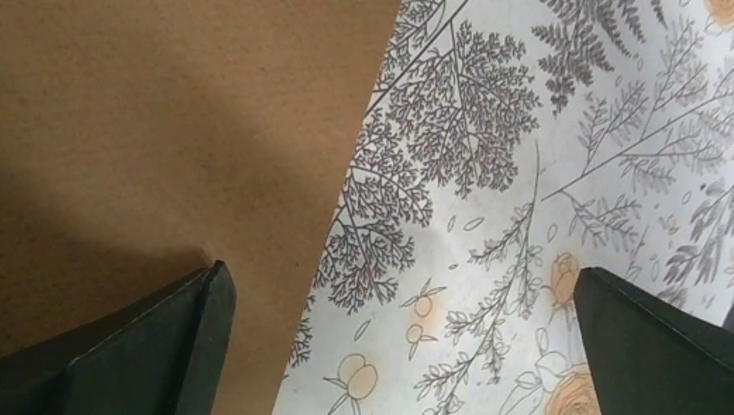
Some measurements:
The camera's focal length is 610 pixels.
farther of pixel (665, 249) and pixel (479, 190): pixel (665, 249)
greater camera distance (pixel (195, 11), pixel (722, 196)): pixel (722, 196)
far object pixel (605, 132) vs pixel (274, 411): pixel (605, 132)
